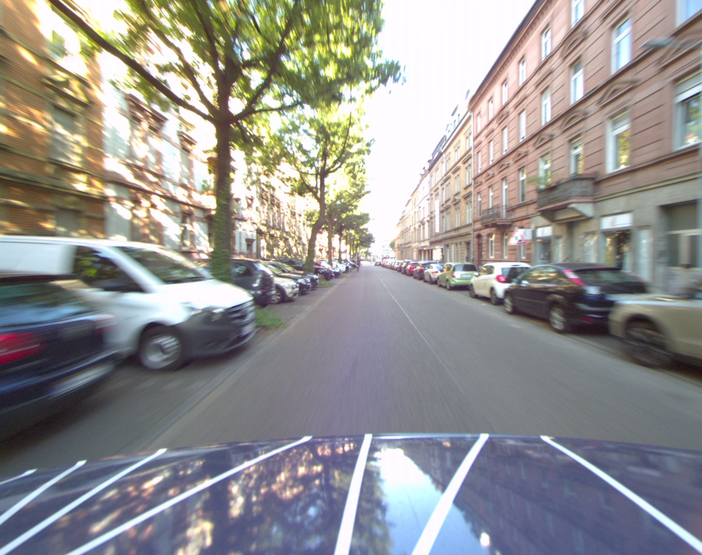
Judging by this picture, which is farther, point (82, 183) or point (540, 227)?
point (540, 227)

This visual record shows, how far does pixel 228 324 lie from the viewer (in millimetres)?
5389

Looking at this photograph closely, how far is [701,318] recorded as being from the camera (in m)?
3.99

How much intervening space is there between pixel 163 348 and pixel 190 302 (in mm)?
969

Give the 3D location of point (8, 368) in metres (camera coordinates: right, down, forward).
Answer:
(-2.51, 0.66, 2.70)

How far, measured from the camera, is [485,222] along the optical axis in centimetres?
2433

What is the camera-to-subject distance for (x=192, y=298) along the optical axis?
5.34 m

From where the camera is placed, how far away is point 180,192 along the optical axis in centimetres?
1951

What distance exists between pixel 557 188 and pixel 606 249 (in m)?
3.38

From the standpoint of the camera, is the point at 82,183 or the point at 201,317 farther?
the point at 82,183

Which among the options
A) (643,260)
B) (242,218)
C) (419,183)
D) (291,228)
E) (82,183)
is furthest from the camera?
(419,183)

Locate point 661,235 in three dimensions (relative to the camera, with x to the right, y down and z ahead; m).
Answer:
(10.13, -1.36, 10.56)

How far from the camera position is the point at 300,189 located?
21.0 m

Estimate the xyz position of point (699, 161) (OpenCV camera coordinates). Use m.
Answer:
(9.96, -3.30, 9.08)

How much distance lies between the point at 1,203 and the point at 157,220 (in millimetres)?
7191

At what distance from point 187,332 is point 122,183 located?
12.9 m

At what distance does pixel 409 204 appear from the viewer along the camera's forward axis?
7853cm

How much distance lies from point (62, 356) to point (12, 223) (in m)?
10.8

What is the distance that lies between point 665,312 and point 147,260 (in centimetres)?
766

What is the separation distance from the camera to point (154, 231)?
17.4 meters

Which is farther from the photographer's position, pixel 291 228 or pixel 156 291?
pixel 291 228

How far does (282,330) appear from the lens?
8.20 meters

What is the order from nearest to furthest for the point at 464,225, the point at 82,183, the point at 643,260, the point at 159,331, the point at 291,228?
the point at 159,331 < the point at 643,260 < the point at 82,183 < the point at 464,225 < the point at 291,228
